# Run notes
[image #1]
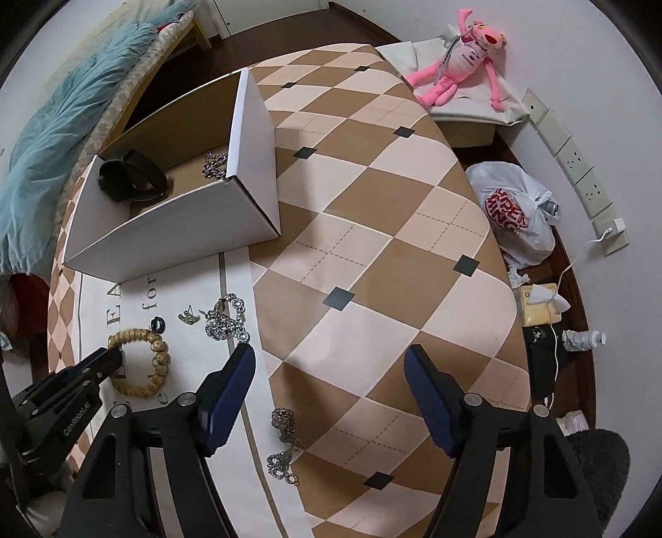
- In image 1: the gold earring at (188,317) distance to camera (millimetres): 163
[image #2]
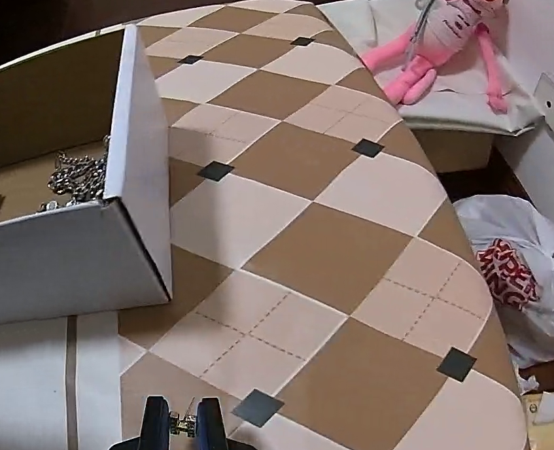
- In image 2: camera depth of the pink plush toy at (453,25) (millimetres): 618
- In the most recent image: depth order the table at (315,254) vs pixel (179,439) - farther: table at (315,254)
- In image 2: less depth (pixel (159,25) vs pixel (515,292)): pixel (159,25)
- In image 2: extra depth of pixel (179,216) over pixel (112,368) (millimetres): 44
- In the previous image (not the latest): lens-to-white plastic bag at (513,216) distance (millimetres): 404
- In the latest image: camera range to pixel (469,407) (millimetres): 136
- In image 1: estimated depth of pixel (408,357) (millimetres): 106
